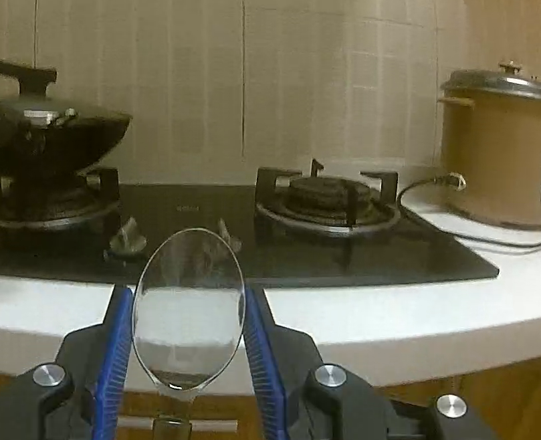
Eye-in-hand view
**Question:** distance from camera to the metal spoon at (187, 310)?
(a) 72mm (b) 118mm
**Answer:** (b)

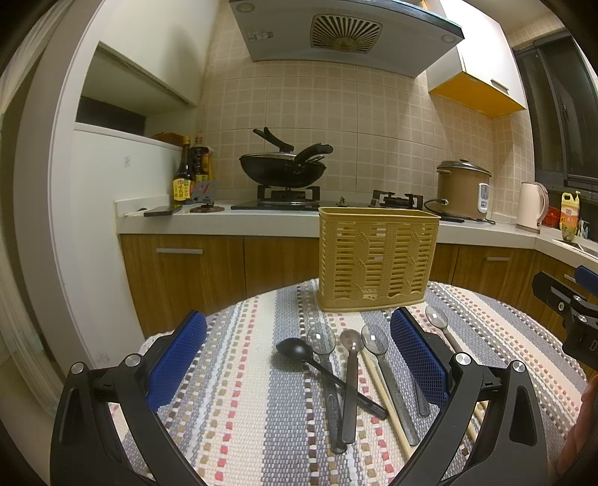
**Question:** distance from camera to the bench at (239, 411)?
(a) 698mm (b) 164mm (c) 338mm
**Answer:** (b)

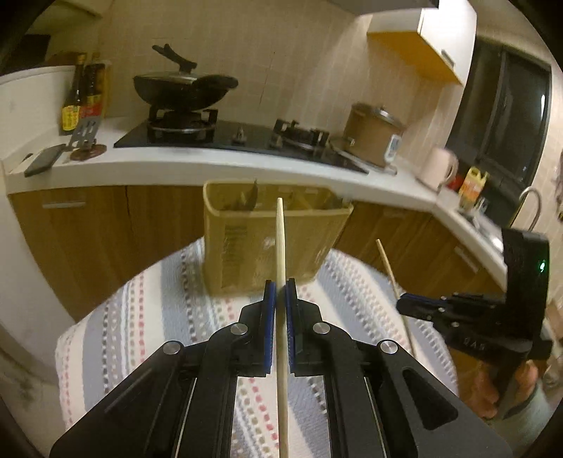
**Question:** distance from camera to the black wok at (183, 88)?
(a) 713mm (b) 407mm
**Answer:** (b)

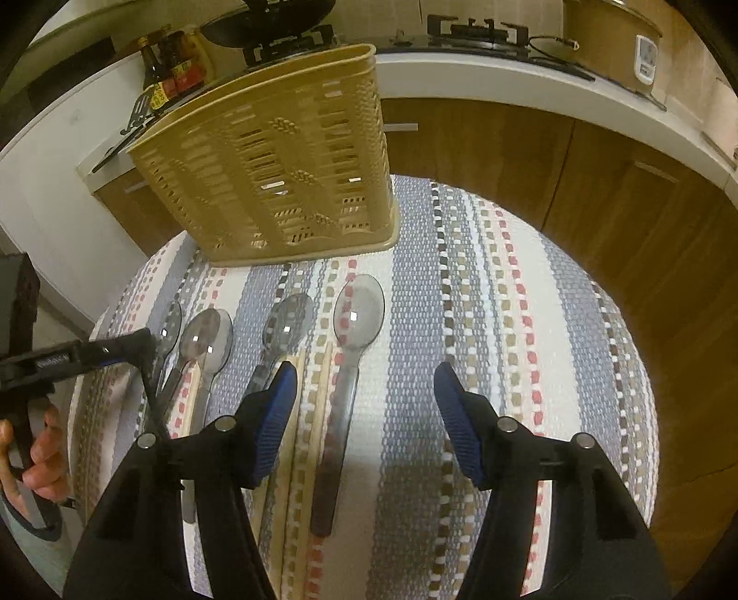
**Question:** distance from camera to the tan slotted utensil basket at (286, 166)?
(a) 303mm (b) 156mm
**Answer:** (b)

